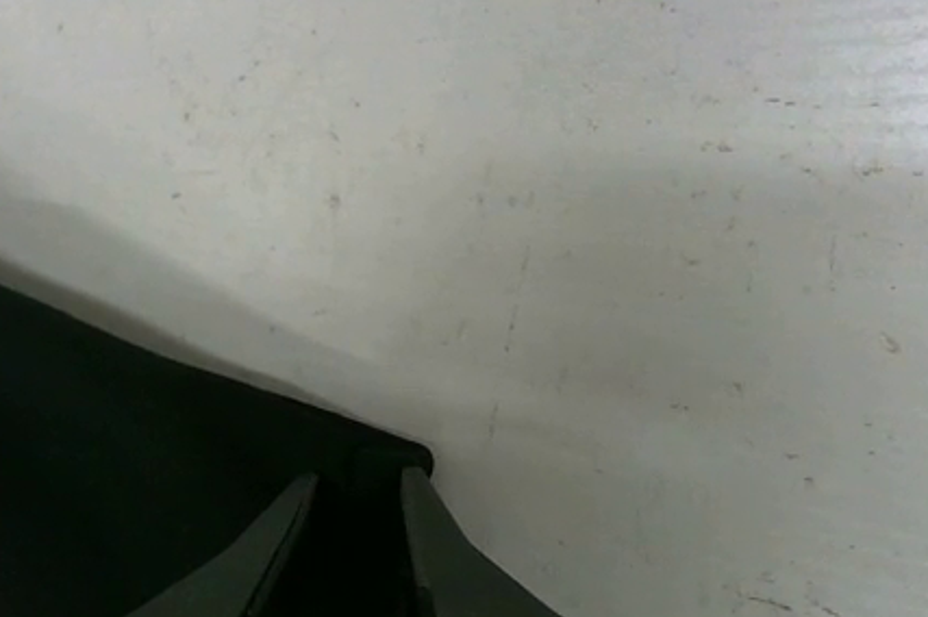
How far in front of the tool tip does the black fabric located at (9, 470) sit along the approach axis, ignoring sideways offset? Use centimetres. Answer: 3.2
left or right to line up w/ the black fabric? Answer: left
